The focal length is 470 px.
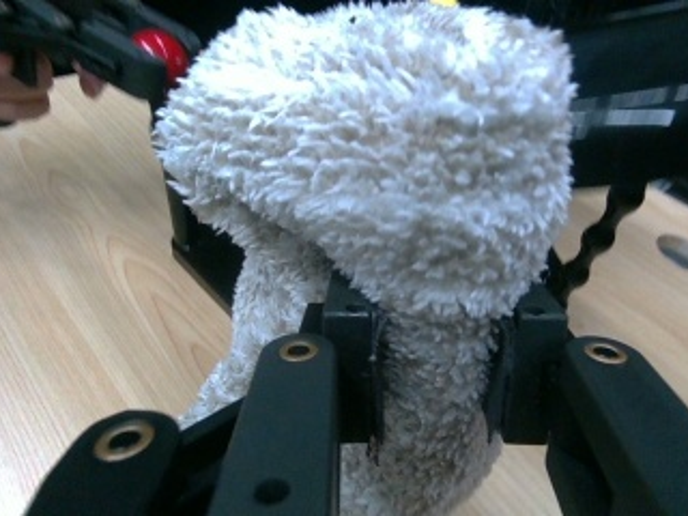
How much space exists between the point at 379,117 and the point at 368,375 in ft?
0.14

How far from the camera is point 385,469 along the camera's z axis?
10.1 centimetres

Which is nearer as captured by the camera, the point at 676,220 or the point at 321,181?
the point at 321,181

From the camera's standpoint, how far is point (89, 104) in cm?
47.1

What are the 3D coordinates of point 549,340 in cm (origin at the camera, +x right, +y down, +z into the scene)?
(3.5, 1.4, 7.7)

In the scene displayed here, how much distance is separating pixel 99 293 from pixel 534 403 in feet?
0.99

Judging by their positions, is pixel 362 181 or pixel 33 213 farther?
pixel 33 213

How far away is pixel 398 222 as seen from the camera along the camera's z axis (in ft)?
0.26

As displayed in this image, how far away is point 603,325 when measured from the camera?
1.116 ft

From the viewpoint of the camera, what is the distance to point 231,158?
88mm

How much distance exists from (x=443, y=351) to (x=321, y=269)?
0.03 metres

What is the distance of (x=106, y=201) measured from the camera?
14.83 inches

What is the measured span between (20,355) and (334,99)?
0.28 metres

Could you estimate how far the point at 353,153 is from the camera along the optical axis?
0.263ft

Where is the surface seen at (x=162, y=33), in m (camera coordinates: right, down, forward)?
(-0.093, -0.115, 0.246)

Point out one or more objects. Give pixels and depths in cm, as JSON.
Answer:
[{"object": "cloth", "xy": [385, 183], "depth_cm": 8.0}, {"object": "red knob", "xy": [162, 50], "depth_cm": 23.8}, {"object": "counter", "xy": [39, 280], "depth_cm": 31.7}]

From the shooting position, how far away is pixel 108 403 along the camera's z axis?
0.27 meters

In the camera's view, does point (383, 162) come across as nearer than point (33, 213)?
Yes
